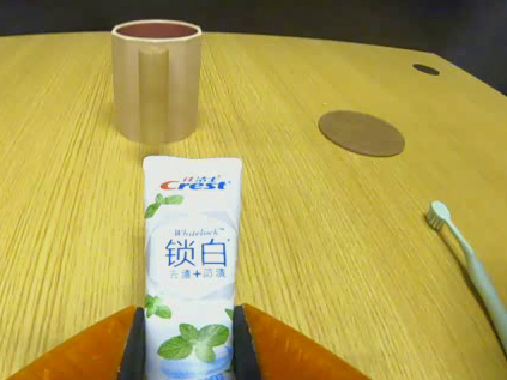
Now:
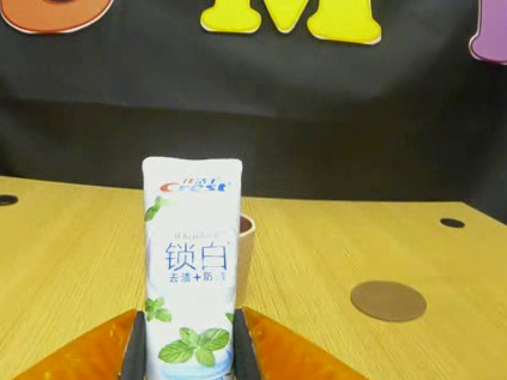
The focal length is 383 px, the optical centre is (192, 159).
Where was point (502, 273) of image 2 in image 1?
[483, 124]
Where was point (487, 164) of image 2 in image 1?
[461, 17]
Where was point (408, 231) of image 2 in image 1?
[379, 71]
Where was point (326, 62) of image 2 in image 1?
out of view
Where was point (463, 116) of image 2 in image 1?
out of view
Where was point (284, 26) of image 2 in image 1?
out of view
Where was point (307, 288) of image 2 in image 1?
[270, 115]
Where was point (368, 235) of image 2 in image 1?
[335, 72]
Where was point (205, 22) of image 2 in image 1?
out of view
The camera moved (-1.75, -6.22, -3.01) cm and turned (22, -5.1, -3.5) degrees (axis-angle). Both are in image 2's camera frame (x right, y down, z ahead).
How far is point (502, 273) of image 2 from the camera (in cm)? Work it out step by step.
Match in image 1: (483, 124)
Lens distortion: too large to triangulate
Estimated depth ≈ 37.3 cm
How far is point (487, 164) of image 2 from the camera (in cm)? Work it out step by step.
Match in image 1: (461, 17)
Lens distortion: too large to triangulate
Estimated depth ≈ 65.7 cm
